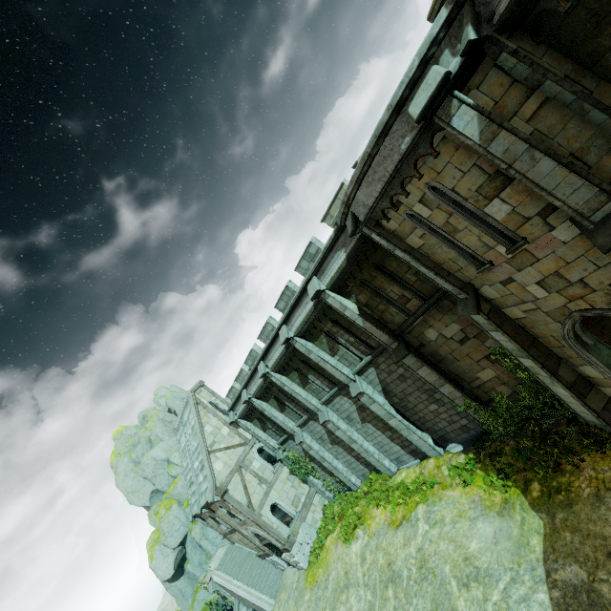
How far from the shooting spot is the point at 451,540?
36.3 feet

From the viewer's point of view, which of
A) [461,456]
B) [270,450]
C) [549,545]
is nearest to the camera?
[549,545]

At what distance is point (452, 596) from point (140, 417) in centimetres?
4870

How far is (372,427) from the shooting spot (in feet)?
55.2

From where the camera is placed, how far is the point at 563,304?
7.48 meters

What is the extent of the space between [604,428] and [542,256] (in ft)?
20.0

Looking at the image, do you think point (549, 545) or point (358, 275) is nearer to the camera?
point (549, 545)

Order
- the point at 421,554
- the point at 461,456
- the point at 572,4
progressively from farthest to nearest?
the point at 461,456 → the point at 421,554 → the point at 572,4

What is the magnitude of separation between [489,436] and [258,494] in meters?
15.6

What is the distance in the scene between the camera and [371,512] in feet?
54.1

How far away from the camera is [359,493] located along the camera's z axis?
18.3 metres

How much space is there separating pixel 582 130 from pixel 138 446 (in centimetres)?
4206

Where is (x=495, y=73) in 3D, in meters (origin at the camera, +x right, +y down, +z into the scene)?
(3.58, -4.37, 5.74)

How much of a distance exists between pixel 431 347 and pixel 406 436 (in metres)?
5.41

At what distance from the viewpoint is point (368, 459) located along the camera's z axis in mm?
17562

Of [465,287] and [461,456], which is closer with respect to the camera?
[465,287]

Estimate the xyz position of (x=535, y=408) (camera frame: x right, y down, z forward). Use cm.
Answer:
(851, 380, 1132)

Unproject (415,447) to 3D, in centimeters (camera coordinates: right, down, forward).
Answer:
(573, 737, 1588)

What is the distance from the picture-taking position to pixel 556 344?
864 centimetres

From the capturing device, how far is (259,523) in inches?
784

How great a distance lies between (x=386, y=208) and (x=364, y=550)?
639 inches

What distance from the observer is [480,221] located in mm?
7332
